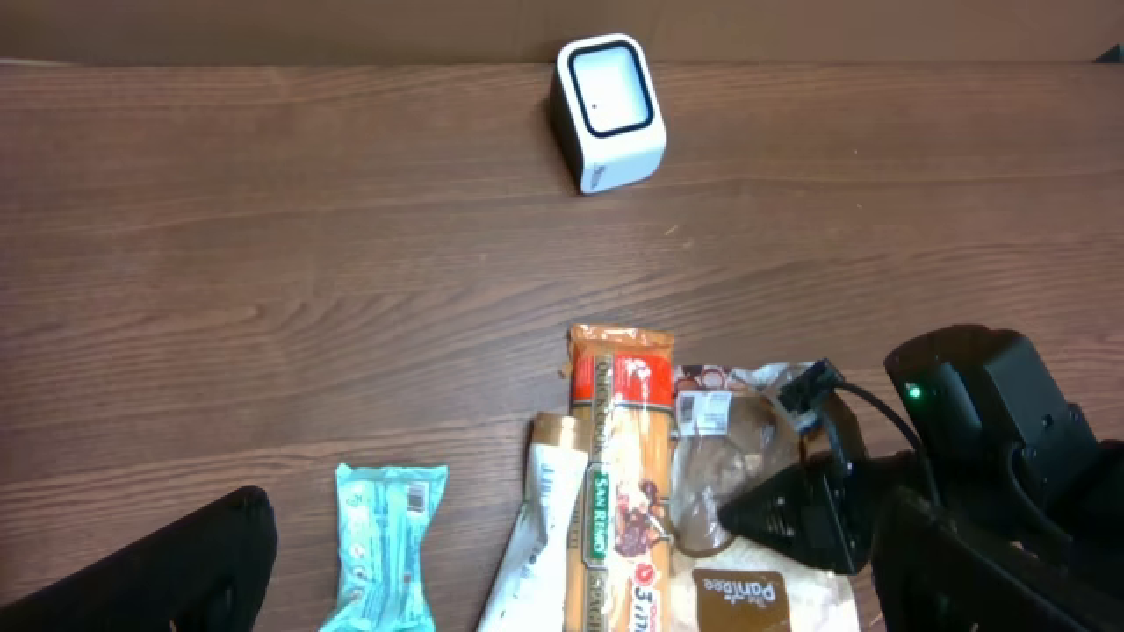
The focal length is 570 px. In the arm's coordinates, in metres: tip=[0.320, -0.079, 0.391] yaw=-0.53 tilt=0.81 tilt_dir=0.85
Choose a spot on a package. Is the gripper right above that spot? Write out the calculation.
Package: pixel (619, 543)
Where the gripper would land: (465, 518)
Offset right in the picture: about 0.120 m
Offset up in the picture: about -0.018 m
Picture right, in the arm's axes = (cos(yaw), sin(yaw)) = (cos(-0.53), sin(-0.53)) = (0.863, -0.506)
Picture up, in the arm's axes = (-sin(yaw), cos(yaw)) = (0.506, 0.863)
Move = offset right * picture right + offset up * picture up = 0.120 * (0.863, -0.506) + (-0.018) * (0.506, 0.863) = (0.094, -0.076) m
Target = tip + move = (0.320, -0.079) + (0.094, -0.076) = (0.414, -0.155) m
Distance to move = sqrt(0.094^2 + (-0.076)^2) = 0.121 m
Lined up (within 0.02 m)? 0.121 >= 0.02, so no
